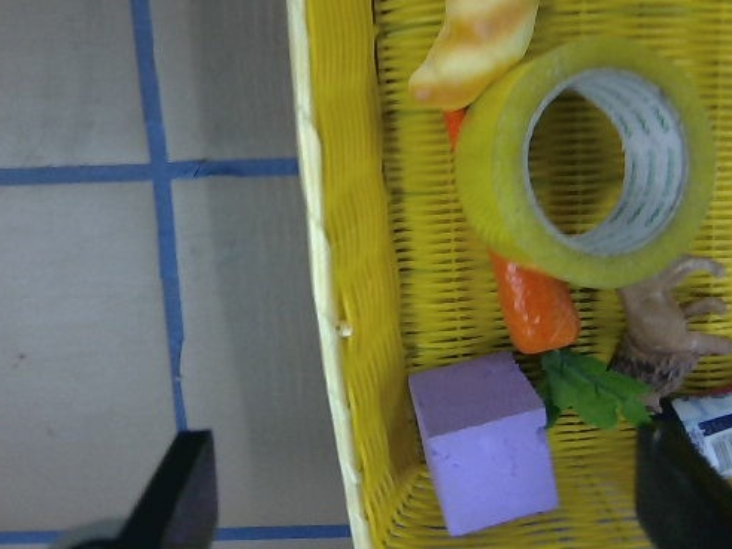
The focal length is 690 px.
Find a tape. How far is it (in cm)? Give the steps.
Location: (637, 87)
Edge pixels: (468, 115), (708, 200)
Size in pixels = sqrt((708 - 468)^2 + (200 - 115)^2) = 255 px
Actual size ≈ 11.5 cm
Depth = focal length * actual size / size in pixels = 690 * 11.5 / 255 = 31.1 cm
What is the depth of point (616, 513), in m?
0.376
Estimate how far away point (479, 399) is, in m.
0.352
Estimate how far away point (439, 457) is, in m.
0.334
